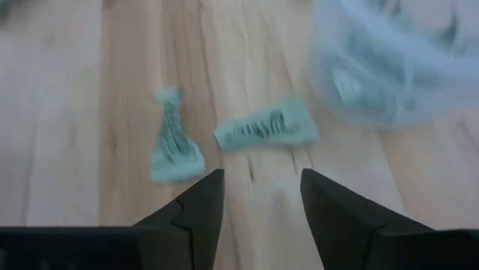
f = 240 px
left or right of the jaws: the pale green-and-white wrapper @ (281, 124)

right

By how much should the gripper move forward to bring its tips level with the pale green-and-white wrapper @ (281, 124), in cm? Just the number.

4.2

